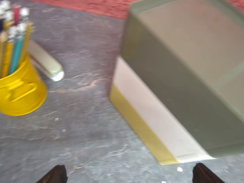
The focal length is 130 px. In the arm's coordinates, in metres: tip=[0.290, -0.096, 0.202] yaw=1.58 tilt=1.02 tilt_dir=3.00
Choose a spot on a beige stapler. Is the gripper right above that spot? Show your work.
Beige stapler: pixel (48, 63)
Spot straight below the gripper: (104, 175)
Offset right in the image ≈ -0.146 m
Offset up in the image ≈ 0.200 m
Image right, in the arm's axes = (cos(yaw), sin(yaw)) = (cos(1.58), sin(1.58)) = (-0.009, 1.000)
Image up, in the arm's axes = (-sin(yaw), cos(yaw)) = (-1.000, -0.009)
Move = offset right × image right + offset up × image up = -0.146 × (-0.009, 1.000) + 0.200 × (-1.000, -0.009) = (-0.199, -0.148) m
Target = tip + move = (0.290, -0.096) + (-0.199, -0.148) = (0.091, -0.244) m
Distance to move = √((-0.199)² + (-0.148)²) = 0.248 m
Lined up (within 0.02 m)? 0.248 ≥ 0.02, so no
